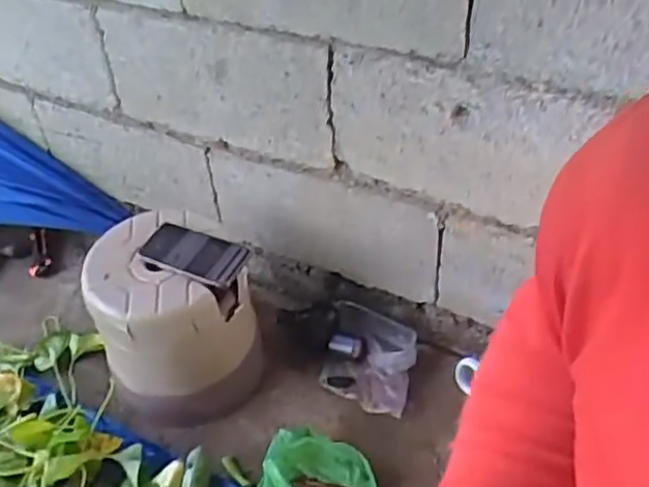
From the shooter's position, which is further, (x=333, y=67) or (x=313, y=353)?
(x=313, y=353)

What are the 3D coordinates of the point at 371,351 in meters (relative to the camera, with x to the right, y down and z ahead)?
(0.076, 0.177, 1.133)

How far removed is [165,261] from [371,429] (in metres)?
0.401

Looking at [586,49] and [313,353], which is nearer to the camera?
[586,49]

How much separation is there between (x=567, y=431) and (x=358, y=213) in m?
0.661

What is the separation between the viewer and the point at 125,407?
1.070m

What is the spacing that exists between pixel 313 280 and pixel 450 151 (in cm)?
40.6

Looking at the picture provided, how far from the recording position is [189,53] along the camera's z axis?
1038 millimetres

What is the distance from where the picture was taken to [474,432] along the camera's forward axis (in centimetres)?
48.5

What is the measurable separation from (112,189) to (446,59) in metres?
0.773

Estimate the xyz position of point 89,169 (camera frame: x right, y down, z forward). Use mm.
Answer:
(-468, -147, 1352)

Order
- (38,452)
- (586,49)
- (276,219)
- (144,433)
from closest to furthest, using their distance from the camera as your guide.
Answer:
1. (586,49)
2. (38,452)
3. (144,433)
4. (276,219)

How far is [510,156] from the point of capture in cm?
87.0

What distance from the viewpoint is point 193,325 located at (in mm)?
956

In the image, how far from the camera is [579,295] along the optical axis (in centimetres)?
30.3

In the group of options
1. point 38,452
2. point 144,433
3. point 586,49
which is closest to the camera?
point 586,49

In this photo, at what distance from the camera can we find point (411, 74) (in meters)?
0.895

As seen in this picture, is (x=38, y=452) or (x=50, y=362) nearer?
(x=38, y=452)

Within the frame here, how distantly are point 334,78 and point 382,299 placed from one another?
0.406m

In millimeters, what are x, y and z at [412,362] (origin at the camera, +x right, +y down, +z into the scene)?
(142, 192, 1122)

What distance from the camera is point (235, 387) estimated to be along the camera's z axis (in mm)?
1093

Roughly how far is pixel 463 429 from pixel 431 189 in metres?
0.532

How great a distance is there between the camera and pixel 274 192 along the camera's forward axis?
3.734 feet
